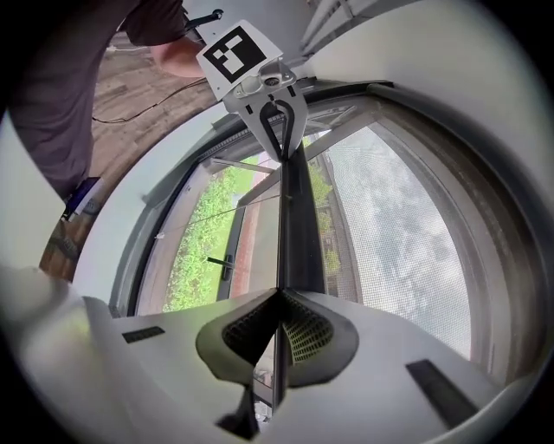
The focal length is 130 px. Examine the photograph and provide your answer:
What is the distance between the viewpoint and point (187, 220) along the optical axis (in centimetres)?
48.8

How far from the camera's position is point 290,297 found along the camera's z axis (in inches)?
3.60

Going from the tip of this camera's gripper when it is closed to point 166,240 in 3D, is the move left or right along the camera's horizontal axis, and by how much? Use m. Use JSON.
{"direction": "left", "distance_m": 0.396}

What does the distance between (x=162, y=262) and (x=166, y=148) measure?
1.398m

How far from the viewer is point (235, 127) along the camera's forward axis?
407mm

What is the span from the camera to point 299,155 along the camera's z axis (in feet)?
0.584

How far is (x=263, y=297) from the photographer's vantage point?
89 mm

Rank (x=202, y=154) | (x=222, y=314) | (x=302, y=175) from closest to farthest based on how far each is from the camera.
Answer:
(x=222, y=314) < (x=302, y=175) < (x=202, y=154)

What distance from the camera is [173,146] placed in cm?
108.8

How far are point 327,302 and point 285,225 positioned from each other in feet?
0.272

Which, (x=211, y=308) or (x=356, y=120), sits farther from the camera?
(x=356, y=120)

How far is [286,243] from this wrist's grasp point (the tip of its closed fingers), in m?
0.044

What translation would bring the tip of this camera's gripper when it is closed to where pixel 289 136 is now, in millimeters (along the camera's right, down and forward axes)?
(23, -183, 64)

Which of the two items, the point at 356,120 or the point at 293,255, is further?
the point at 356,120

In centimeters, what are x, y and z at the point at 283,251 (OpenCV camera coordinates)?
(0.5, 2.6, 12.5)

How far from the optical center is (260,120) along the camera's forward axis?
6.20 inches

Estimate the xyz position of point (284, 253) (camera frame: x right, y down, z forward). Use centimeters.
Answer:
(0.6, 2.8, 12.4)

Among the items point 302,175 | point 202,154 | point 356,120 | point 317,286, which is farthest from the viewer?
point 202,154

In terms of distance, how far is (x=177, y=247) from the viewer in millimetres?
431

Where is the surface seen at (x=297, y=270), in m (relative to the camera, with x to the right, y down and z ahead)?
(0.017, 0.042, 0.115)

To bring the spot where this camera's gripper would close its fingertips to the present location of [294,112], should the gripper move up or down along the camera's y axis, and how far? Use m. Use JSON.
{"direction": "up", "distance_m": 0.210}

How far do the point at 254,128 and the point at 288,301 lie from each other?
0.712ft

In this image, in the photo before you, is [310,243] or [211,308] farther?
[310,243]

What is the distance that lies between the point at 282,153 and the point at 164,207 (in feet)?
1.607

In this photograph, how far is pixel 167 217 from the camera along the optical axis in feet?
1.286

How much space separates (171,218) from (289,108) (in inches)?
20.08

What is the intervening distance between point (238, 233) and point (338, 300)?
0.630 metres
